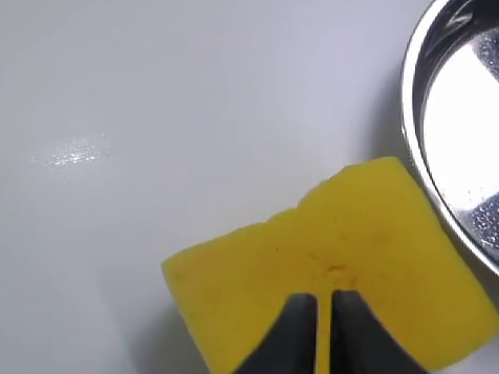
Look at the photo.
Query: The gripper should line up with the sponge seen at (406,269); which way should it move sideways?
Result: right
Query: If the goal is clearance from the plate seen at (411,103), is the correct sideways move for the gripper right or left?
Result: left
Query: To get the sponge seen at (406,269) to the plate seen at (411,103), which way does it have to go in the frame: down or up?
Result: up
